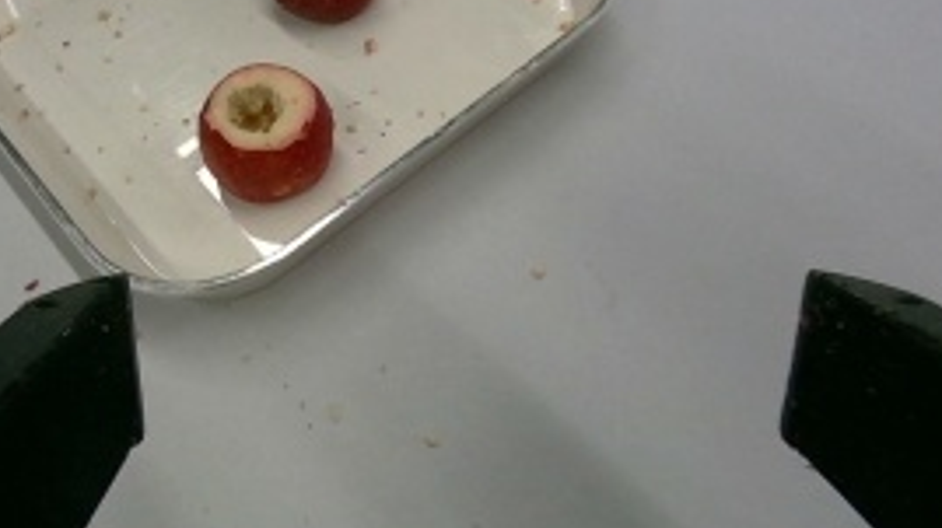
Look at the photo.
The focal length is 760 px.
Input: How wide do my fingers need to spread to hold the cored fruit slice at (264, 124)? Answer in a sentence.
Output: I'd estimate 2.8 centimeters.
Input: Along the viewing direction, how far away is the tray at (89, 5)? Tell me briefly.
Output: Estimated at 21.8 centimeters.
